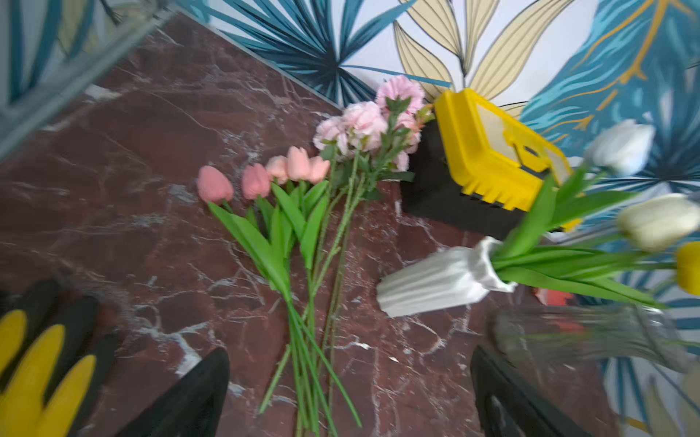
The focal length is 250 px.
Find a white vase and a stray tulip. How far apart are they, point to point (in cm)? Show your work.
White vase: at (453, 278), depth ≈ 26.1 cm
Stray tulip: at (256, 178), depth ≈ 31.9 cm
Difference across the image ≈ 25.6 cm
Depth difference = 31.9 − 26.1 = 5.8 cm
Total distance = √(difference across the image² + depth difference²) = √(25.6² + 5.8²) = 26.2 cm
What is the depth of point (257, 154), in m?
0.377
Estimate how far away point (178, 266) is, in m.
0.270
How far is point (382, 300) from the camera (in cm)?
36.2
